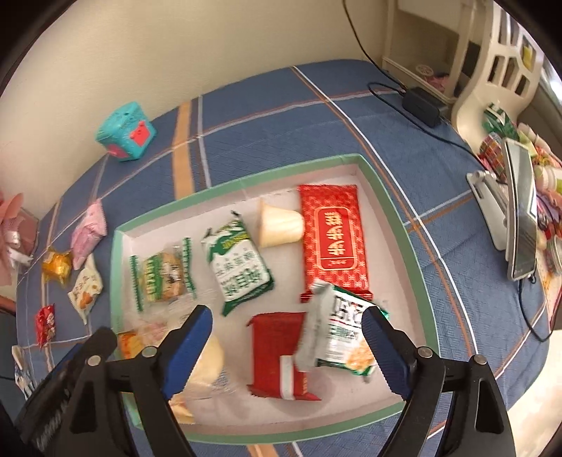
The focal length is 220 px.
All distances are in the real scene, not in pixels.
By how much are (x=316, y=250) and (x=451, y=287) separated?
144mm

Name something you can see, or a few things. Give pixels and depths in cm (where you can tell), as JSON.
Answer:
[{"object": "green-and-white biscuit pack", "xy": [241, 262], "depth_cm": 16.9}, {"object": "green-rimmed tray", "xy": [386, 197], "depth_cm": 17.3}, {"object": "long red packet", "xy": [332, 232], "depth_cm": 18.4}, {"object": "dark red packet", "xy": [278, 352], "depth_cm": 14.3}, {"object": "small pale cup", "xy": [281, 227], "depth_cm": 17.2}, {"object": "clear-wrapped bun", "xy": [207, 366]}]

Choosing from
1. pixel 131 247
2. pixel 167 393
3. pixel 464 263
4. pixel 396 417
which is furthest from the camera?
pixel 131 247

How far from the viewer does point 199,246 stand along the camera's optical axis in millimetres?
208

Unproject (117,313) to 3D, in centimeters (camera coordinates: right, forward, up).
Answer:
(-17.8, 17.1, -7.0)

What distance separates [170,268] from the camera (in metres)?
0.181

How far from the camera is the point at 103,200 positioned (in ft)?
0.858

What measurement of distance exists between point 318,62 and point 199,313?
498mm

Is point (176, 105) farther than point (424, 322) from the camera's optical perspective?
Yes

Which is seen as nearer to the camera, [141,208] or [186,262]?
[186,262]

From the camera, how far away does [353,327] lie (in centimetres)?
13.1

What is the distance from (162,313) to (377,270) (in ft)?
0.670

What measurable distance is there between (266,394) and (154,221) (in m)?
0.209

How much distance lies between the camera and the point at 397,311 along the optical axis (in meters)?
0.164

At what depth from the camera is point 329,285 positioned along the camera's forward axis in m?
0.139

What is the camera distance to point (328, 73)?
306 mm

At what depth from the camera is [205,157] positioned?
0.816 feet

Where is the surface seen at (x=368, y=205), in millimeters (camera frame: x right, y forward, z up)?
(83, 201, 41)
